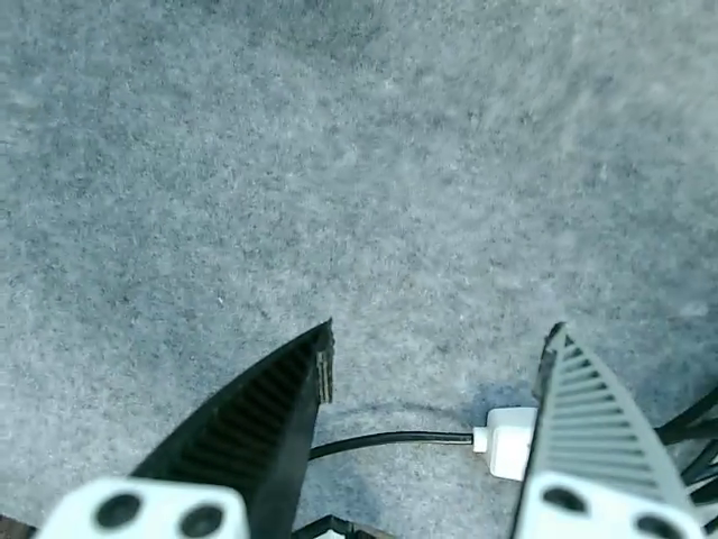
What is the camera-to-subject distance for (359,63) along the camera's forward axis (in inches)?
9.00

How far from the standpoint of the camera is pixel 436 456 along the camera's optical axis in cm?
25.0

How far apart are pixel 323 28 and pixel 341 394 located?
174mm

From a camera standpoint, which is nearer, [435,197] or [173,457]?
[173,457]

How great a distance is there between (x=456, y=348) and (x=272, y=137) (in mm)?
135

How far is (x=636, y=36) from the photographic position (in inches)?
8.10

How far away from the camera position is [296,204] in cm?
24.7

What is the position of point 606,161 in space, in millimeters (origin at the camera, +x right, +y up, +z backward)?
(104, 47, -214)

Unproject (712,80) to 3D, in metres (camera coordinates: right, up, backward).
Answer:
(0.142, 0.077, -0.203)

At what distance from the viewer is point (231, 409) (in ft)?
0.317

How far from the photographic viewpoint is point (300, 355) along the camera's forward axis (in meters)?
0.119

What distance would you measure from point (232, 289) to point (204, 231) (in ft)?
0.107

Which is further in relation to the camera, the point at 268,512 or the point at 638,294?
the point at 638,294

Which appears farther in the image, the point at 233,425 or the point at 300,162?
the point at 300,162

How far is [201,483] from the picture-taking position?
8.1cm

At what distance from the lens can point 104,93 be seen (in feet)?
0.848

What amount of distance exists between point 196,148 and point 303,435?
187 millimetres

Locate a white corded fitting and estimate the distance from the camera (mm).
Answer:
[504, 441], 234 mm
